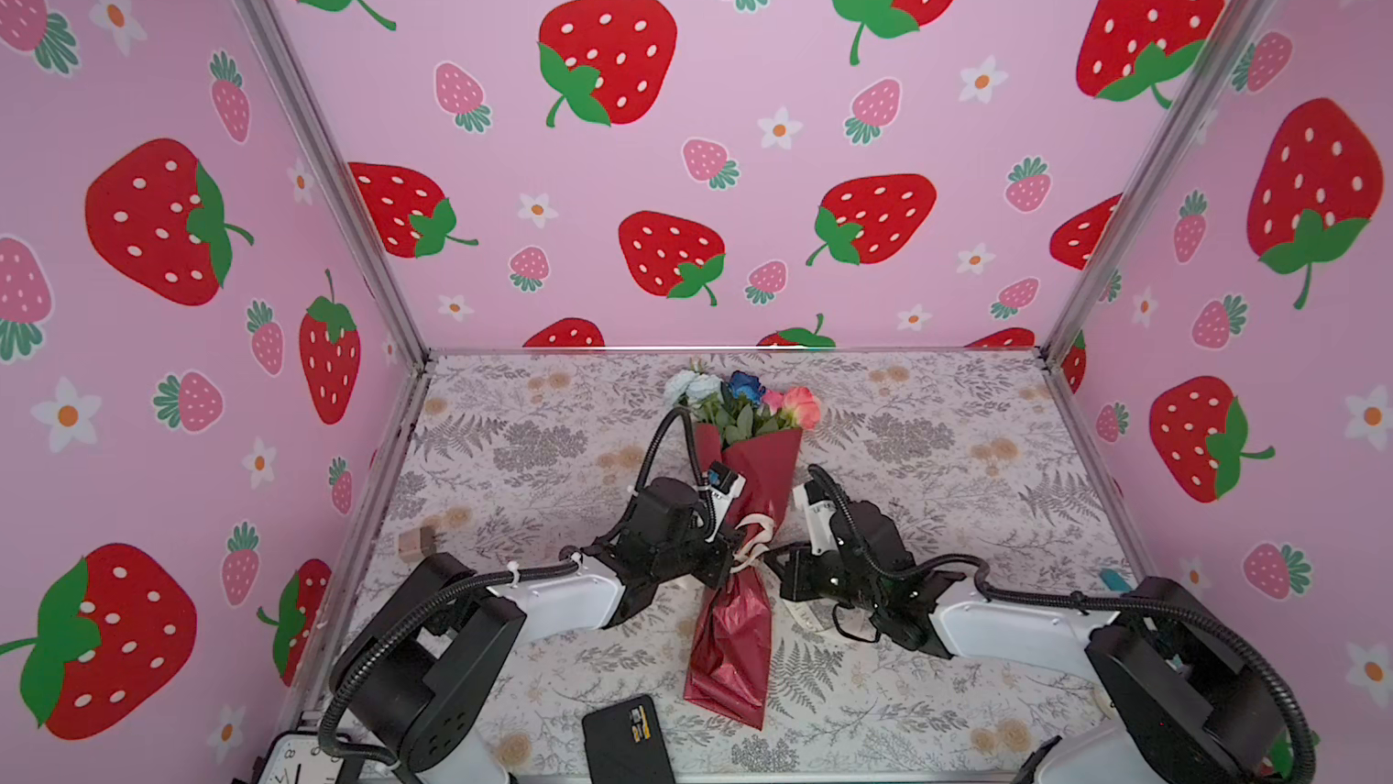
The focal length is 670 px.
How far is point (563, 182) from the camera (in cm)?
102.0
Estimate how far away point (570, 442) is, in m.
1.114
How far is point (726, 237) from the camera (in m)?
1.107
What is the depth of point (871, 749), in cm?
81.2
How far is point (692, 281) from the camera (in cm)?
116.3
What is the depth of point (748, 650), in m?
0.866
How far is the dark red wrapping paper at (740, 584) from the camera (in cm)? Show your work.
True span: about 39.7 cm
Edge pixels: (731, 723), (748, 445)
Span in pixels = sqrt((748 - 731)^2 + (723 - 445)^2) = 279 px
Distance from the camera = focal length * true span / span in pixels = 670 * 39.7 / 279 = 95.3 cm
